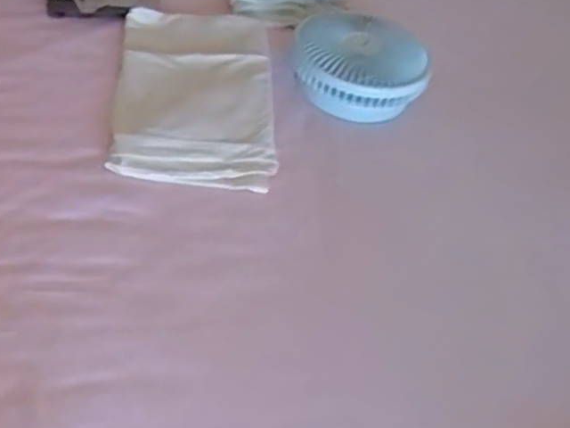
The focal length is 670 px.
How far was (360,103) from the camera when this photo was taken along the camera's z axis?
85.0 centimetres

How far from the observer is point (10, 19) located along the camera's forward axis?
0.89m

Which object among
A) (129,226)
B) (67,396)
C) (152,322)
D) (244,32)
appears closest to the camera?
(67,396)

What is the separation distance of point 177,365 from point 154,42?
483 mm

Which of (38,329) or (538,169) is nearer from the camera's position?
(38,329)

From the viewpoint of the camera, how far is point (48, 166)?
0.72m

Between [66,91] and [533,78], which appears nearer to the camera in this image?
[66,91]

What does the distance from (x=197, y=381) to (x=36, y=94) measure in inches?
16.62

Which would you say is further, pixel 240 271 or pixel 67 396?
pixel 240 271

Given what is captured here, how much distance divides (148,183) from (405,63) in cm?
36.4

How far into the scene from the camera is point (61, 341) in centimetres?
58.5

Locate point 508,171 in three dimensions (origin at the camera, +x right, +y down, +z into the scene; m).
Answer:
(0.517, -0.101, 1.612)

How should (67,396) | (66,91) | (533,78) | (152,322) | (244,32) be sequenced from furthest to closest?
1. (533,78)
2. (244,32)
3. (66,91)
4. (152,322)
5. (67,396)

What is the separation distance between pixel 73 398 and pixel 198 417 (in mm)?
107

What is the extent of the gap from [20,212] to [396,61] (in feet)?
1.62

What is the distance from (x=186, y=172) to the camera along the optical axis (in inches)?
28.85

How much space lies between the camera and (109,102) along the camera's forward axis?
79.4cm

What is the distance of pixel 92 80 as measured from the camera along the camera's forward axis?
0.82 metres

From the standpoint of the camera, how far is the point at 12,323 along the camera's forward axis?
586 mm

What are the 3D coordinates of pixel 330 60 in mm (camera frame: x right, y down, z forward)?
(57, -196, 854)

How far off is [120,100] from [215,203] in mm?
188

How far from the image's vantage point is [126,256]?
664mm

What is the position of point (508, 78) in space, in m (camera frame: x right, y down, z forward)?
(0.504, -0.310, 1.558)
